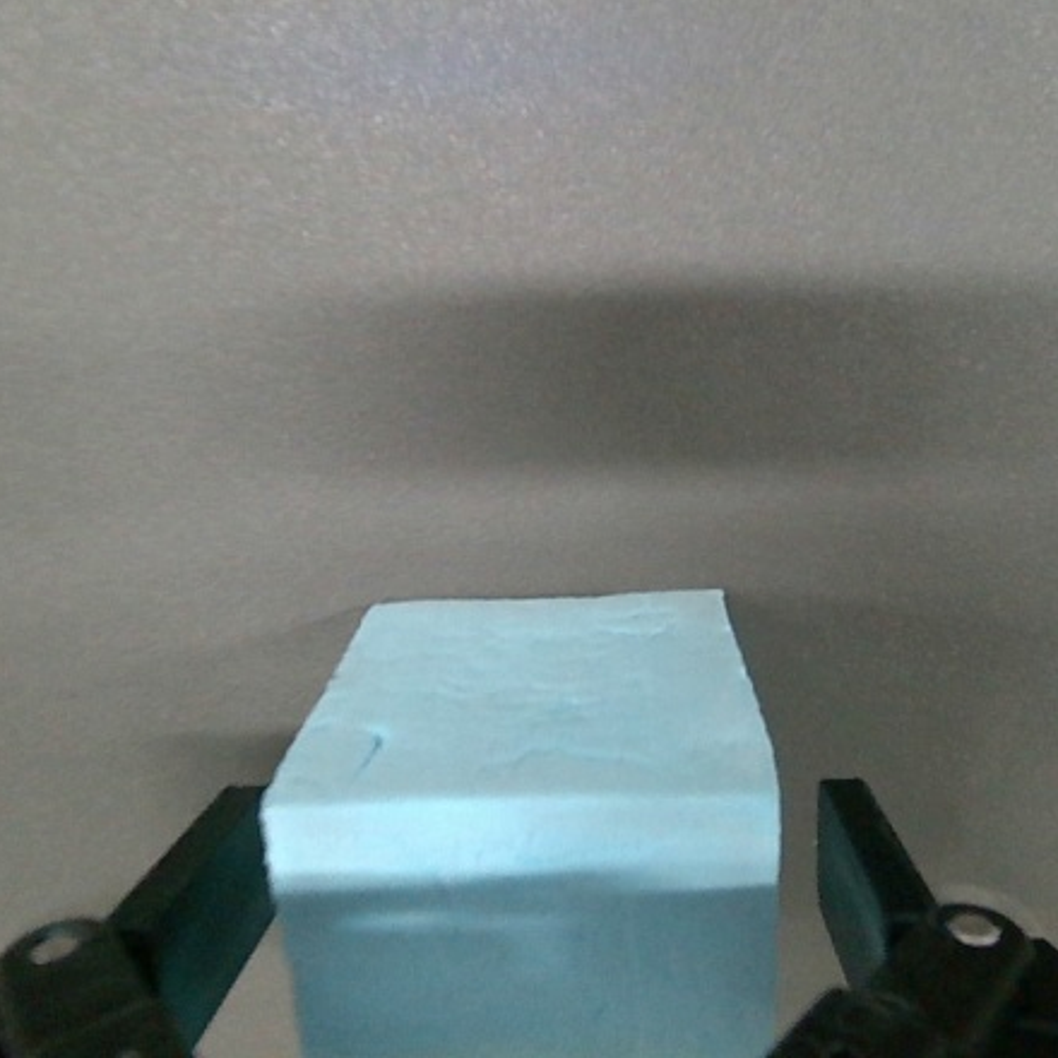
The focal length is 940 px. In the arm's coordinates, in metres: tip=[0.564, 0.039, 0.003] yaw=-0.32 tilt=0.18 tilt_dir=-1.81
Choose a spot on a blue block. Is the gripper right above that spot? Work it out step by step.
Blue block: at (525, 818)
Going straight down, the gripper lands at: (551, 819)
Error right in the picture ≈ 0.000 m
Error up in the picture ≈ 0.040 m
Picture right, in the arm's axes = (cos(yaw), sin(yaw)) = (cos(-0.32), sin(-0.32)) = (0.949, -0.315)
Picture up, in the arm's axes = (-sin(yaw), cos(yaw)) = (0.315, 0.949)
Move = error right * picture right + error up * picture up = 0.000 * (0.949, -0.315) + 0.040 * (0.315, 0.949) = (0.013, 0.038) m
Target = tip + move = (0.564, 0.039) + (0.013, 0.038) = (0.577, 0.077) m
Length of the move = sqrt(0.013^2 + 0.038^2) = 0.040 m
Lined up (within 0.02 m)? 0.040 >= 0.02, so no
